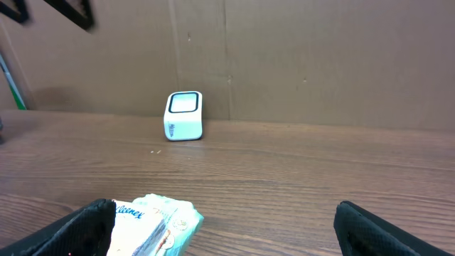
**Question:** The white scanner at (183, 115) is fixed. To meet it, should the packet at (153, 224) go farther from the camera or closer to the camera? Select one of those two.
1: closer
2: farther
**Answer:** 2

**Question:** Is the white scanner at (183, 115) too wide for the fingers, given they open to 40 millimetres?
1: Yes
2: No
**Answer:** 1

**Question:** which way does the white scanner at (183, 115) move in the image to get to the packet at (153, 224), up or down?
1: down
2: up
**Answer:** 1

